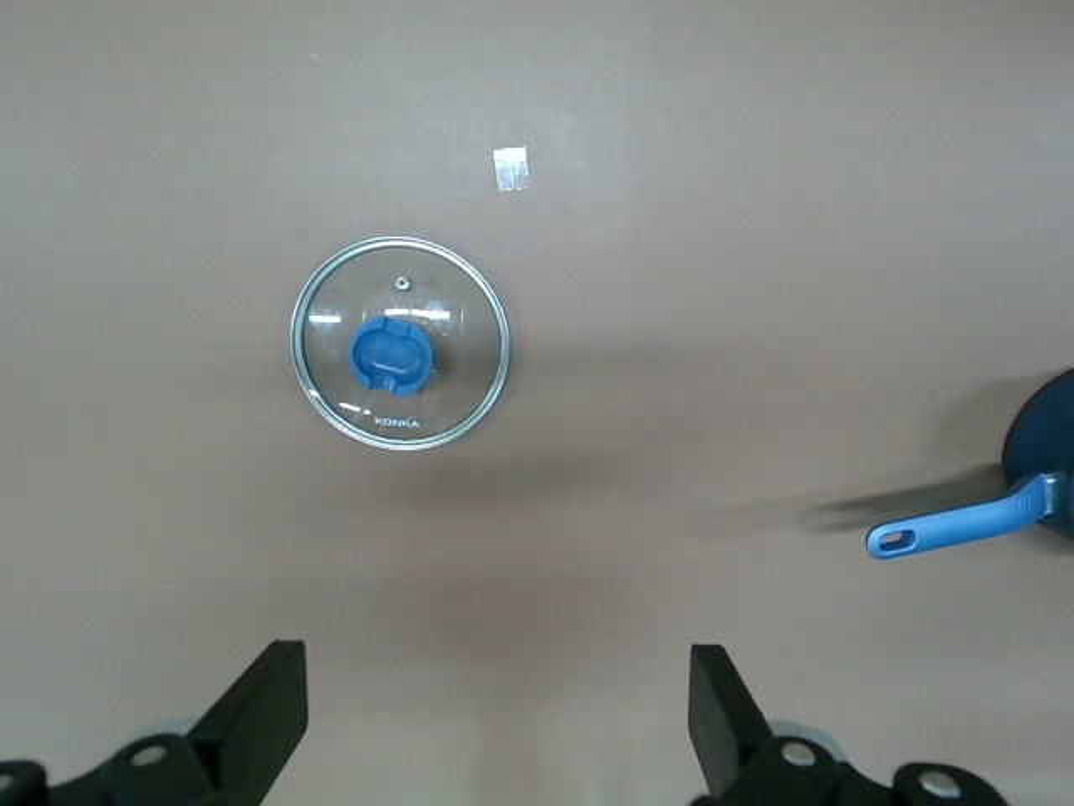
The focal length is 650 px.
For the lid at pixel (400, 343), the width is 17.3cm.
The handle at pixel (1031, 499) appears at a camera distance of 49.8cm.
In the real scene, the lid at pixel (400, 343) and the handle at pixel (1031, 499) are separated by 49.6cm, point to point.
